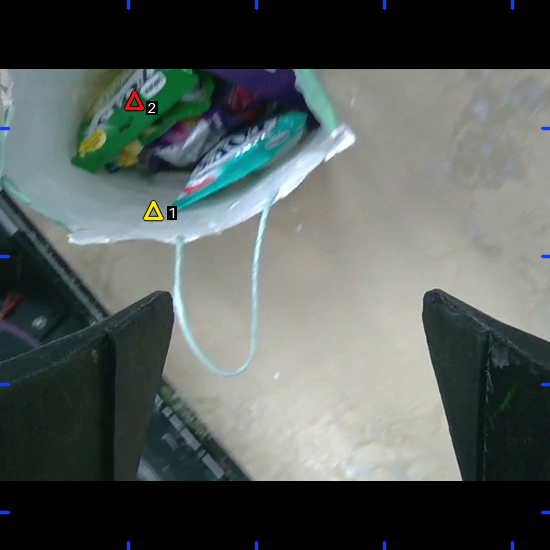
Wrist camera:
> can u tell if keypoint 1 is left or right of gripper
Left, no doubt.
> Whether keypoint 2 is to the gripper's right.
no
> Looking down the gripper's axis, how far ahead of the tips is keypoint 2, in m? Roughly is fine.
About 0.22 m.
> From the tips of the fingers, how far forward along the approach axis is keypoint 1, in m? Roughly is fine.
Still 0.16 m.
